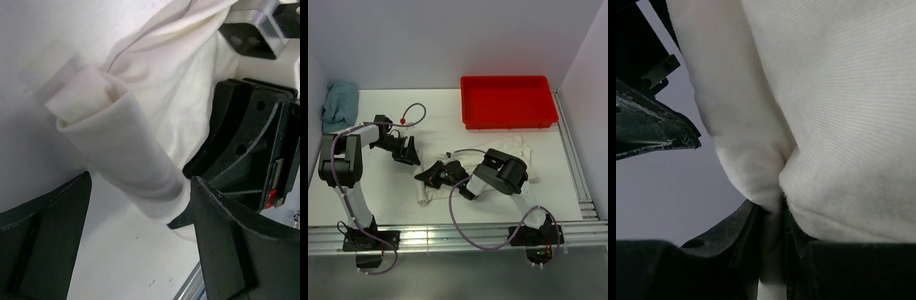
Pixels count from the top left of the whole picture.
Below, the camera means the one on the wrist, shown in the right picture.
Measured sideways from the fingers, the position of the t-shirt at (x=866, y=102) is 2.7 cm right.
